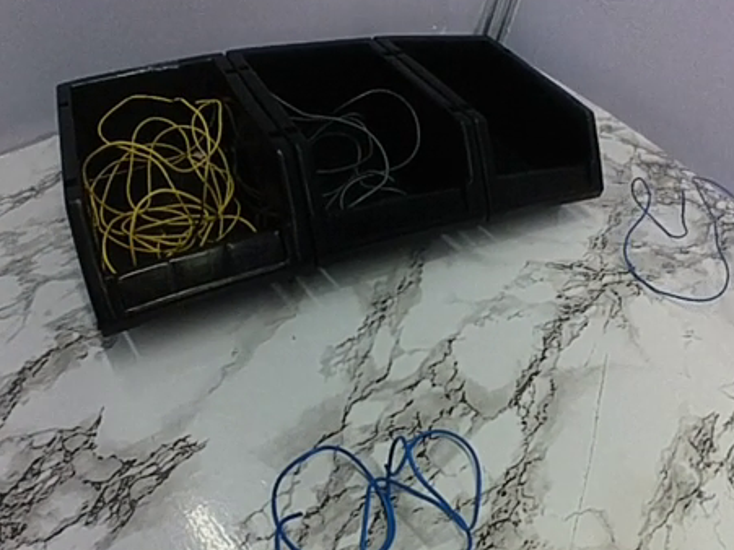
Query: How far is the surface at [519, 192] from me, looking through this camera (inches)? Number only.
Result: 14.2
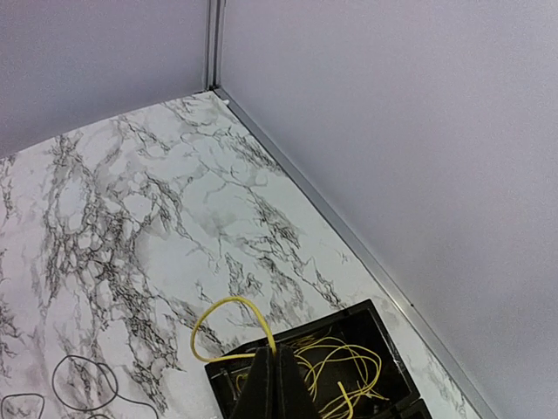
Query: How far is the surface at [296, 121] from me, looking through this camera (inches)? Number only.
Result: 19.3
